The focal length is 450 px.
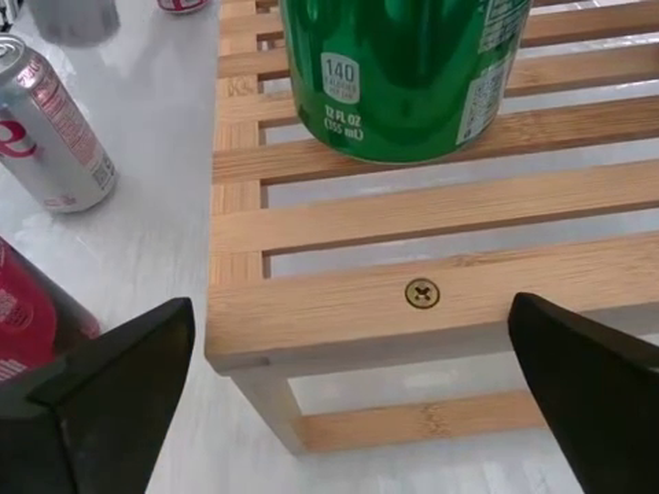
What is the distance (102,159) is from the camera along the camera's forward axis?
35.0 cm

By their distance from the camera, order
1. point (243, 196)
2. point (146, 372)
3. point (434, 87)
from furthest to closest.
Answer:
point (243, 196)
point (434, 87)
point (146, 372)

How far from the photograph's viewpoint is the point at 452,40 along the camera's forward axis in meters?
0.105

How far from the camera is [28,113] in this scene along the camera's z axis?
281mm

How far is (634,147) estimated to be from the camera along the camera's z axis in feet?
1.164

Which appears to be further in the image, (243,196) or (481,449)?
(481,449)

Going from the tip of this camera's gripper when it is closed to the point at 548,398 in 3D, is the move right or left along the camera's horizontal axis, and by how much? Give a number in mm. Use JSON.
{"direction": "right", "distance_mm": 40}

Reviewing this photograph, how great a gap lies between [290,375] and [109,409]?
66 mm

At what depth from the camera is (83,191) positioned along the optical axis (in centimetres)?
33.9

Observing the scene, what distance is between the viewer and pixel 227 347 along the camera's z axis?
0.379 ft

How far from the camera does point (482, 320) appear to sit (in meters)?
0.114

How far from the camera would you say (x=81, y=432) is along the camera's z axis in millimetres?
62

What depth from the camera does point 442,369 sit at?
271 millimetres

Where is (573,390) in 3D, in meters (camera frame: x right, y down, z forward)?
(0.049, 0.029, 0.090)

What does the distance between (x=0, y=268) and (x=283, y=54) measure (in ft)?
0.534

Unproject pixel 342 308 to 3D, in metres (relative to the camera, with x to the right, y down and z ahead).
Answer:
(0.003, 0.016, 0.119)

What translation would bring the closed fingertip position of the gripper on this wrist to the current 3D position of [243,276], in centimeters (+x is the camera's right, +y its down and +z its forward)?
(-3.2, -1.1, 1.7)

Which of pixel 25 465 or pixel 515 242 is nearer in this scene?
pixel 25 465

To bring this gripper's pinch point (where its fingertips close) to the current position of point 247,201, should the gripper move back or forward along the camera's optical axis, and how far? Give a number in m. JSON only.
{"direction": "forward", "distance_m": 0.031}

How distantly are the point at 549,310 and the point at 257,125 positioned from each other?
11.0 centimetres

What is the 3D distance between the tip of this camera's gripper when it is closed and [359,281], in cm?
1.6

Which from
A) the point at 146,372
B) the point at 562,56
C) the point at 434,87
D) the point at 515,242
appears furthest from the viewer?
the point at 515,242

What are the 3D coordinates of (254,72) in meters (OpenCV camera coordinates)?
(-0.029, -0.069, 0.174)

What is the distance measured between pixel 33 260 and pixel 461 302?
0.344 m

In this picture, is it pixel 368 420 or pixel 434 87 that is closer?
pixel 434 87

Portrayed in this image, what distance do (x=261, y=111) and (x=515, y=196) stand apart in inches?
3.59

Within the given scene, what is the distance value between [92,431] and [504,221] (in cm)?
11.5
